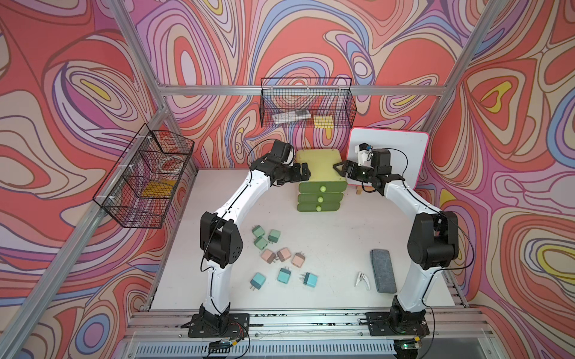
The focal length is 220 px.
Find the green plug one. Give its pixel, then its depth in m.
(258, 231), 0.961 m
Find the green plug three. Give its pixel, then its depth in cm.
(260, 242), 92.3 cm
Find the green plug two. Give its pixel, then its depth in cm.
(274, 234), 95.5 cm
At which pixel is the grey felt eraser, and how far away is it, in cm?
(385, 278), 82.3 cm
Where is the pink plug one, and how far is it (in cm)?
(267, 255), 90.1 cm
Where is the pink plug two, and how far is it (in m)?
(285, 253), 0.897 m
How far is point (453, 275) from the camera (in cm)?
90.4
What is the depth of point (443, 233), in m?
0.552
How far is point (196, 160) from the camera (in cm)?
121.1
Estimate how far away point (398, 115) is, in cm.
103.0
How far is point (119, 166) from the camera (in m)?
0.710
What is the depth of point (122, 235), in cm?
74.3
